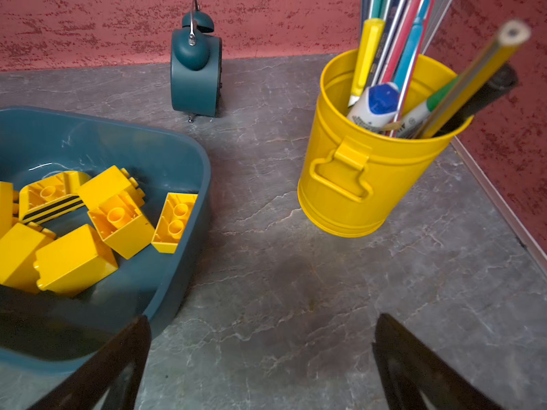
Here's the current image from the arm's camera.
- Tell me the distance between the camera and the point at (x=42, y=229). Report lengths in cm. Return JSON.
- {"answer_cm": 18.1}
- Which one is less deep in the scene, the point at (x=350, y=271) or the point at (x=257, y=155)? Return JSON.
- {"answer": "point at (x=350, y=271)"}
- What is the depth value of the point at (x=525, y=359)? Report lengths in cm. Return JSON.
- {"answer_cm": 18.3}
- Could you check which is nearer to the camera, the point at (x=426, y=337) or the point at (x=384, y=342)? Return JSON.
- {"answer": "point at (x=384, y=342)"}
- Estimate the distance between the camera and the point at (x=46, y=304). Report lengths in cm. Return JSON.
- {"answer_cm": 17.6}
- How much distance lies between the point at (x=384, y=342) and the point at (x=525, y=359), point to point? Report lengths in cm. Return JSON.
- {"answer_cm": 17.9}
